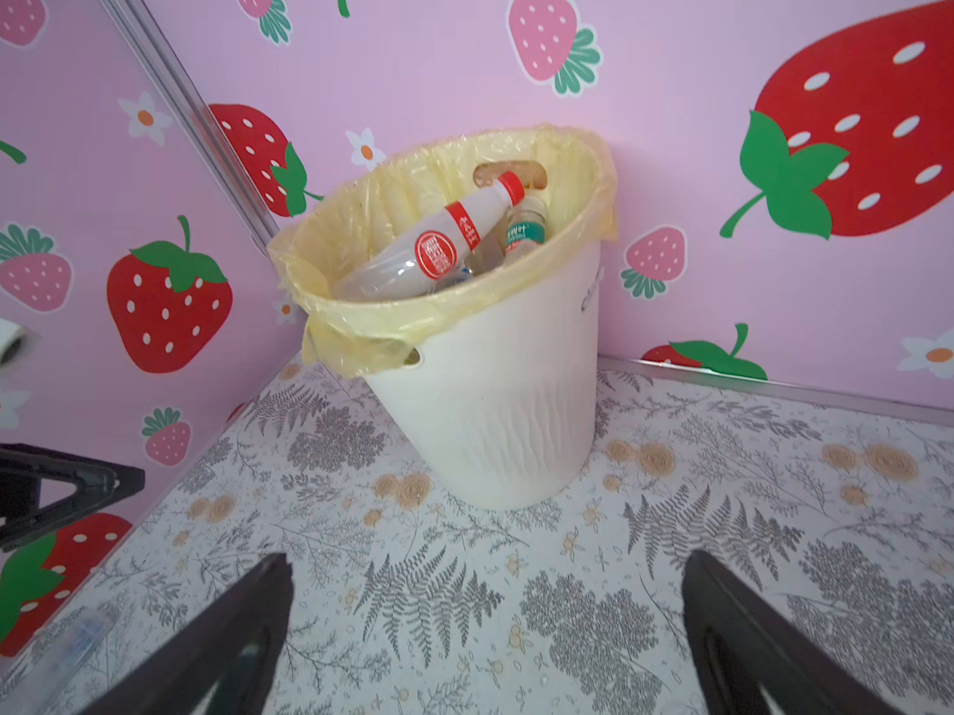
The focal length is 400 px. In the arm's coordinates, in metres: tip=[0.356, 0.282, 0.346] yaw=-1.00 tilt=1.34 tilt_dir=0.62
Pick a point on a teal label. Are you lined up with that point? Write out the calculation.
Teal label: pixel (523, 232)
Going straight down, the gripper lands: below the picture
Offset right in the picture ≈ 0.023 m
Offset up in the picture ≈ 0.329 m
Picture right, in the arm's axes = (cos(yaw), sin(yaw)) = (cos(-1.00), sin(-1.00)) = (0.540, -0.841)
Picture up, in the arm's axes = (-sin(yaw), cos(yaw)) = (0.841, 0.540)
Move = offset right × picture right + offset up × picture up = 0.023 × (0.540, -0.841) + 0.329 × (0.841, 0.540) = (0.289, 0.158) m
Target = tip + move = (0.356, 0.282) + (0.289, 0.158) = (0.645, 0.440) m
Length of the move = √(0.289² + 0.158²) = 0.329 m
Lined up (within 0.02 m)? 0.329 ≥ 0.02, so no
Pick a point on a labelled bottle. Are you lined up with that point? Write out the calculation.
Labelled bottle: pixel (424, 254)
Going straight down, the gripper lands: below the picture
Offset right in the picture ≈ -0.066 m
Offset up in the picture ≈ 0.287 m
Picture right, in the arm's axes = (cos(yaw), sin(yaw)) = (cos(-1.00), sin(-1.00)) = (0.540, -0.841)
Picture up, in the arm's axes = (-sin(yaw), cos(yaw)) = (0.841, 0.540)
Move = offset right × picture right + offset up × picture up = -0.066 × (0.540, -0.841) + 0.287 × (0.841, 0.540) = (0.206, 0.210) m
Target = tip + move = (0.356, 0.282) + (0.206, 0.210) = (0.562, 0.492) m
Length of the move = √(0.206² + 0.210²) = 0.294 m
Lined up (within 0.02 m)? 0.294 ≥ 0.02, so no
